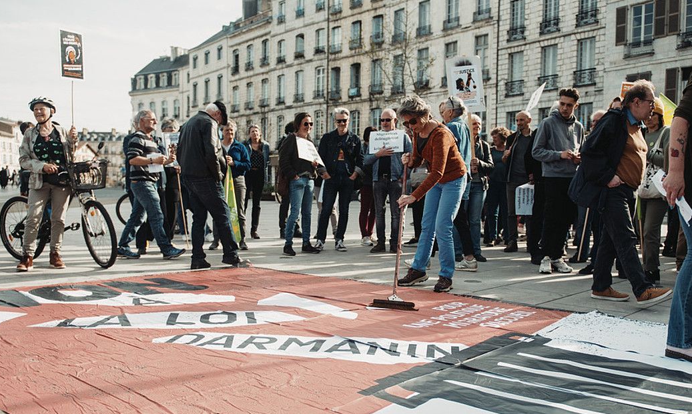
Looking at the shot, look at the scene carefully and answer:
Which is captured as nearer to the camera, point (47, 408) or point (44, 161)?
point (47, 408)

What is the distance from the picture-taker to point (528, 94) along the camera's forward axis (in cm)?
3399

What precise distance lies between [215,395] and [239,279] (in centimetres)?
362

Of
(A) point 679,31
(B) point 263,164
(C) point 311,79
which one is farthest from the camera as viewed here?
(C) point 311,79

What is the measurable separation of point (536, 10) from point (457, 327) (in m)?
32.4

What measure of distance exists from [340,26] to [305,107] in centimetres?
685

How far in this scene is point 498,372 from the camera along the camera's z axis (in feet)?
11.3

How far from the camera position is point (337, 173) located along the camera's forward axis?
9671 millimetres

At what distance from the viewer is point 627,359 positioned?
371 centimetres

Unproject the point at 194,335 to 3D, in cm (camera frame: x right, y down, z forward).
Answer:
(-97, 83, 430)

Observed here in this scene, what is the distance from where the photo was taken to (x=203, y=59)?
65281 millimetres

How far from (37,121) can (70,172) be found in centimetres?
66

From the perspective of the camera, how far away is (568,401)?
301cm

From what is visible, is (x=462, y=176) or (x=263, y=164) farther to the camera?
(x=263, y=164)

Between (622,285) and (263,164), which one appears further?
(263,164)

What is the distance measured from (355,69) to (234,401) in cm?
4492

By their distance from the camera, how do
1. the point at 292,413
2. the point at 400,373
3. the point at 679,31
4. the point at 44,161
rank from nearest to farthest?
the point at 292,413 < the point at 400,373 < the point at 44,161 < the point at 679,31

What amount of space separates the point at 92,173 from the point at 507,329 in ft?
17.1

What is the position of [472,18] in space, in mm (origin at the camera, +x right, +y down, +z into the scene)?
(7072, -10564, 37347)

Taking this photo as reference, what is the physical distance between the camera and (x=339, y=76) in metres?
47.9

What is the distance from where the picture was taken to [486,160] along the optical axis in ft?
30.6

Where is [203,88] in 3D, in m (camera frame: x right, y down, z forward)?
(-13.69, -11.45, 65.26)

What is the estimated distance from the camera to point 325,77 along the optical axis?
49.1m
